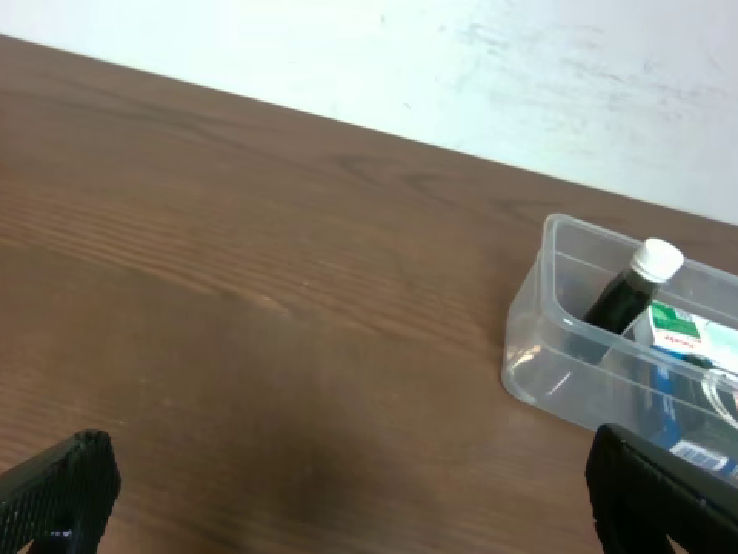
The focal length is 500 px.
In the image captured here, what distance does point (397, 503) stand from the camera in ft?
1.02

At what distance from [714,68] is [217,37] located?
580 mm

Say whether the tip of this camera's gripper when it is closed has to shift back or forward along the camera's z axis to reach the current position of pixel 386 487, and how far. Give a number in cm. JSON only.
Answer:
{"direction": "forward", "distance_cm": 22.4}

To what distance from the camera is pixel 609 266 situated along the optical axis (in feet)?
1.41

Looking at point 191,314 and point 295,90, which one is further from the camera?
point 295,90

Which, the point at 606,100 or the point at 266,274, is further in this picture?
the point at 606,100

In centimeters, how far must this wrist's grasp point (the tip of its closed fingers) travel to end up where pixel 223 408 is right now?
25.6

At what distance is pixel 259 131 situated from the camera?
59.7 cm

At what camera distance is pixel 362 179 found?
0.57 meters

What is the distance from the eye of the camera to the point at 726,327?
0.43 metres

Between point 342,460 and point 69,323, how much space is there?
21.5 centimetres

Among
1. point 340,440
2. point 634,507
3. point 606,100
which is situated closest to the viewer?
point 634,507

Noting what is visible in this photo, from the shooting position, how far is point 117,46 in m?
0.62

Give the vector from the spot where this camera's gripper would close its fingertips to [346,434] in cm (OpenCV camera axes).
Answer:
(-0.9, 7.3, 24.3)

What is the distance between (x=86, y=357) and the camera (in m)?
0.33

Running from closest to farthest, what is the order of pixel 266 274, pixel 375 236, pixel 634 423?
pixel 634 423 → pixel 266 274 → pixel 375 236

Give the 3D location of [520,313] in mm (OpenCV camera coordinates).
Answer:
(121, 29, 409)

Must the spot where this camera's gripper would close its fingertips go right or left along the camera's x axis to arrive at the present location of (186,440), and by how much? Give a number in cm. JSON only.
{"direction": "left", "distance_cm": 10.8}

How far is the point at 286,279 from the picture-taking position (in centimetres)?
42.9

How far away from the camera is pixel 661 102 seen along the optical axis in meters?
0.61

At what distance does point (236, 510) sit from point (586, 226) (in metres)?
0.34

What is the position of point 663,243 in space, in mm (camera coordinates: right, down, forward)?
(218, -25, 382)

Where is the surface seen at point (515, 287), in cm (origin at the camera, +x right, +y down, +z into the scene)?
(14.3, 1.0, 49.8)

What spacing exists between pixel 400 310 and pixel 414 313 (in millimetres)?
12

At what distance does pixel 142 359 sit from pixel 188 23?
456mm

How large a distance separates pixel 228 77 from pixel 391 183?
26.5 cm

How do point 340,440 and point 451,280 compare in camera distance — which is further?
point 451,280
